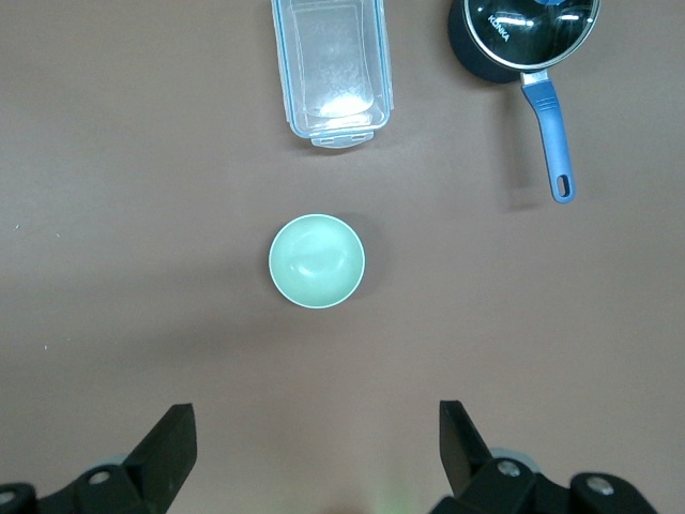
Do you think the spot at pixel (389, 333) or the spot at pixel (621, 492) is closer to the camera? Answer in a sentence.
Of the spot at pixel (621, 492) and the spot at pixel (389, 333), the one nearer the lens is the spot at pixel (621, 492).

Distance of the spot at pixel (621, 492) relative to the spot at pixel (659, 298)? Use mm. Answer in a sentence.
The real-world distance between the spot at pixel (659, 298) and the spot at pixel (621, 492) is approximately 714 millimetres.

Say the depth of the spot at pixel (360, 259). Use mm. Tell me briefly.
The depth of the spot at pixel (360, 259) is 609 millimetres.

